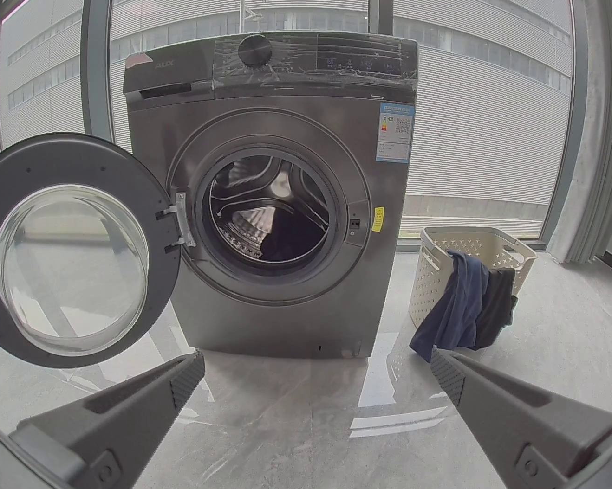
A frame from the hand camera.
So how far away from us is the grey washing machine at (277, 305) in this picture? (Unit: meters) Around 0.606 meters.
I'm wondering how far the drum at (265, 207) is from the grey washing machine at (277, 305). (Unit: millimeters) 262 millimeters or so.
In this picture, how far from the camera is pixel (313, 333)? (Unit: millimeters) Looks like 650 millimeters.
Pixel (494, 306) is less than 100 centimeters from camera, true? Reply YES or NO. YES
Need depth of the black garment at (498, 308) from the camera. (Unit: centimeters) Close to 59.7 centimeters.
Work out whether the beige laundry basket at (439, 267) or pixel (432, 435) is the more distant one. The beige laundry basket at (439, 267) sits farther back.
